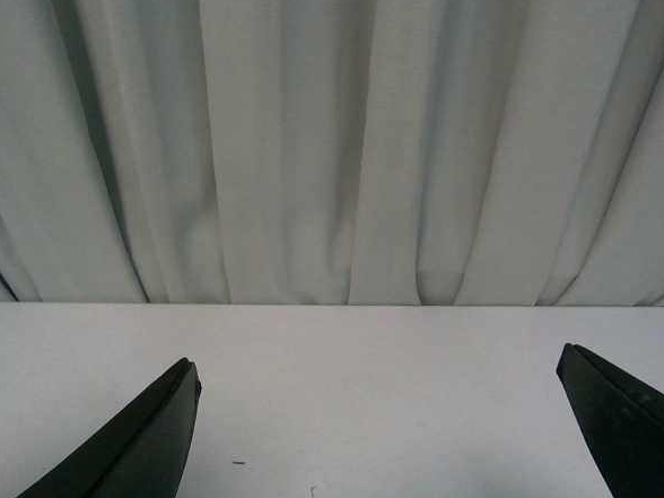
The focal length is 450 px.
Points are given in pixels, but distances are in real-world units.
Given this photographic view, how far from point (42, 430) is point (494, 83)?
0.518 m

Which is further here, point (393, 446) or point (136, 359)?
point (136, 359)

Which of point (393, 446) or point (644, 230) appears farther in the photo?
point (644, 230)

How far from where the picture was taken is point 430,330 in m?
0.516

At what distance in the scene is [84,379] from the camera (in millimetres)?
448

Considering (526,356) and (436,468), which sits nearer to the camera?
(436,468)

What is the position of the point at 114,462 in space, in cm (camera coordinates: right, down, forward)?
(-3.4, 3.3, 6.7)

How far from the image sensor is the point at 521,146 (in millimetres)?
412

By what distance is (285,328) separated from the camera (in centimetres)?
51.9

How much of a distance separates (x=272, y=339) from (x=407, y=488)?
8.50 inches

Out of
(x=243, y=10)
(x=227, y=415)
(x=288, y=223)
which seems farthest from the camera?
(x=288, y=223)

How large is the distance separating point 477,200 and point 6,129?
0.467 metres

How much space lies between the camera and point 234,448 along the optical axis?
38.0 cm

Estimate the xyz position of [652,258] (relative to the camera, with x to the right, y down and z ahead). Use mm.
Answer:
(350, 10, 493)

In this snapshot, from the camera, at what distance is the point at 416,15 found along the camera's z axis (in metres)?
0.350

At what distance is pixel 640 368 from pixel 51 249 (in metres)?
0.655

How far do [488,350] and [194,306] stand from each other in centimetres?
34.8

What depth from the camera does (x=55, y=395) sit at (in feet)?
1.416

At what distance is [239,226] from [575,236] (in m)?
0.360

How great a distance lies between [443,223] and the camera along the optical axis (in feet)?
1.596

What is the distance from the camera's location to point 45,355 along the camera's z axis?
477 millimetres

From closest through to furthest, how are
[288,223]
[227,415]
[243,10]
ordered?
[243,10] → [227,415] → [288,223]

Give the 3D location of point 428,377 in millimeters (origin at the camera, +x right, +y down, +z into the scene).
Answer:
(97, 130, 453)
